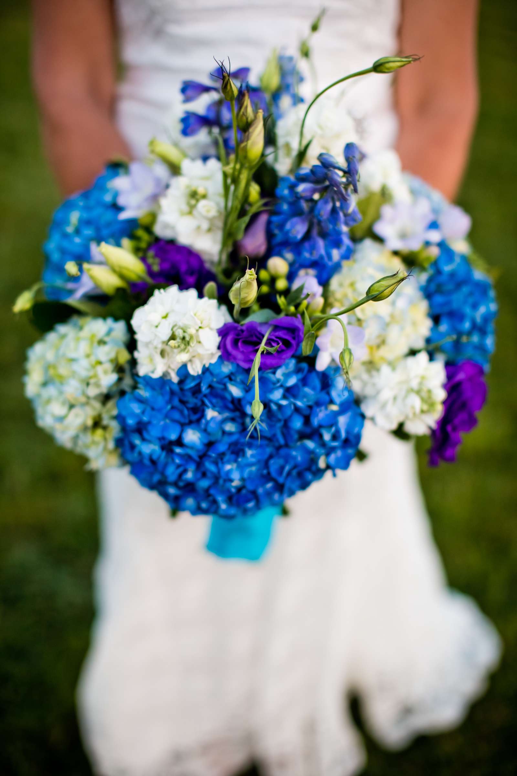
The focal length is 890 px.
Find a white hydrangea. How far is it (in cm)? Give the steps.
Position in the image: (80, 386)
Endpoints: (78, 317), (89, 468)
Size in the image = sqrt((89 - 78)**2 + (468 - 317)**2) = 151 px
Actual size ~ 10.3 cm
Distance = focal length * actual size / size in the image = 890 * 10.3 / 151 = 60.7 cm
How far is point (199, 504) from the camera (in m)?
0.590
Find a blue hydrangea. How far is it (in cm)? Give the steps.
Position in the image: (217, 445)
Endpoints: (119, 447), (361, 424)
Size in the image = sqrt((361 - 119)**2 + (447 - 424)**2) = 243 px
Actual size ~ 15.4 cm
Distance = focal length * actual size / size in the image = 890 * 15.4 / 243 = 56.4 cm
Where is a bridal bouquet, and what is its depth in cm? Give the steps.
Position in the image: (255, 304)
Endpoints: (26, 370), (468, 242)
Size in the image = sqrt((468 - 26)**2 + (370 - 242)**2) = 460 px
Actual size ~ 30.6 cm
Distance = focal length * actual size / size in the image = 890 * 30.6 / 460 = 59.2 cm
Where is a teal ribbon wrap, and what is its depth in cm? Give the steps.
Position in the image: (242, 535)
Endpoints: (206, 548), (280, 513)
Size in the image = sqrt((280 - 206)**2 + (548 - 513)**2) = 82 px
Actual size ~ 6.6 cm
Distance = focal length * actual size / size in the image = 890 * 6.6 / 82 = 71.6 cm
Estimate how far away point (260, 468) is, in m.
0.566
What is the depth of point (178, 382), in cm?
56.3
